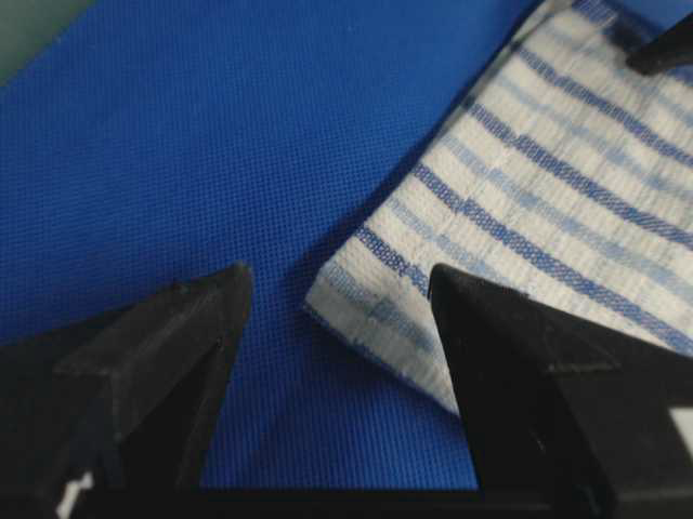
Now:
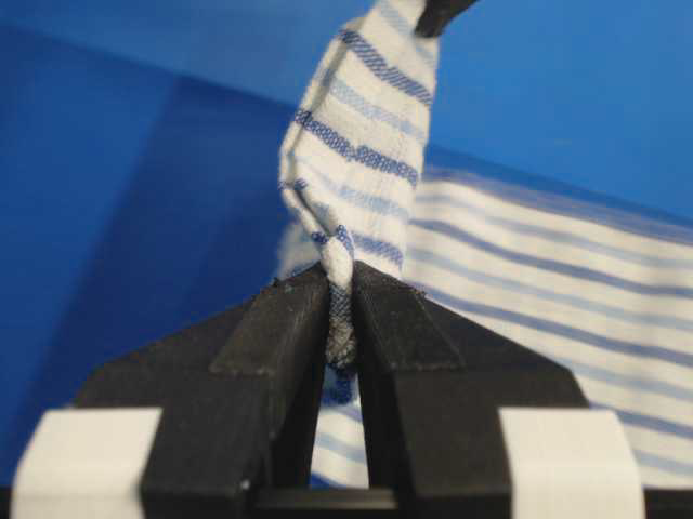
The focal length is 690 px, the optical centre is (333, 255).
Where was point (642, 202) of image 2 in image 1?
out of view
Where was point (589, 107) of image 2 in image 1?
out of view
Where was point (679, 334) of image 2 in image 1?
out of view
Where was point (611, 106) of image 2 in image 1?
out of view
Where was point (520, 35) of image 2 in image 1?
out of view
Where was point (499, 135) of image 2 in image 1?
out of view
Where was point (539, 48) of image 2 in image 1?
out of view
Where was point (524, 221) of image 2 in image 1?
out of view
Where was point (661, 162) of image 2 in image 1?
out of view
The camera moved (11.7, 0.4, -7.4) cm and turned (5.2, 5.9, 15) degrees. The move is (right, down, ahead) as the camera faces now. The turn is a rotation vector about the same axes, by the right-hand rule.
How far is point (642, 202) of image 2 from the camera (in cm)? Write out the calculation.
In image 1: out of view, so can't triangulate
Depth by eye ≈ 29.3 cm
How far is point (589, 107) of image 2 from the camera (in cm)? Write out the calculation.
In image 1: out of view, so can't triangulate
Depth by eye ≈ 31.4 cm
